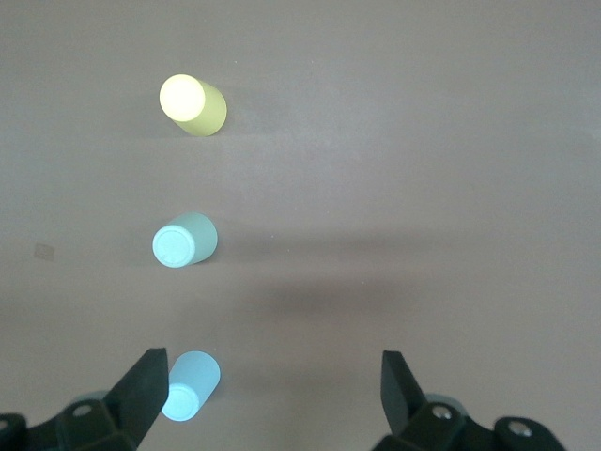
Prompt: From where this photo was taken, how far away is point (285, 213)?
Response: 544 mm.

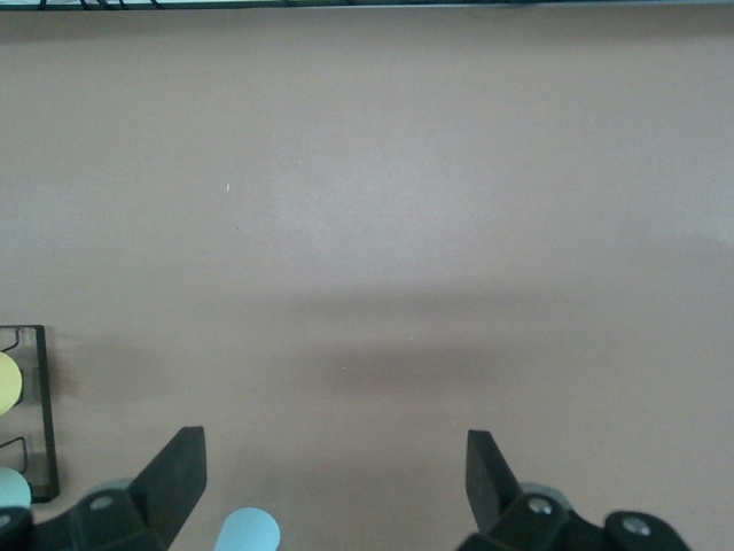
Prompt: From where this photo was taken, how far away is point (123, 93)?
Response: 528 mm.

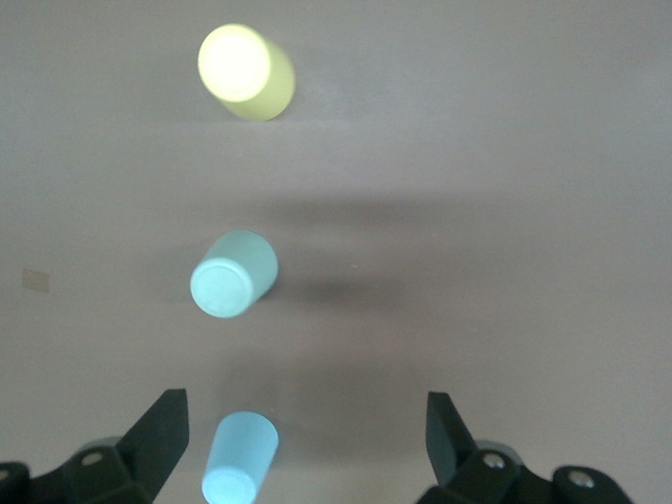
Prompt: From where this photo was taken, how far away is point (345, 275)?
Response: 445 mm.

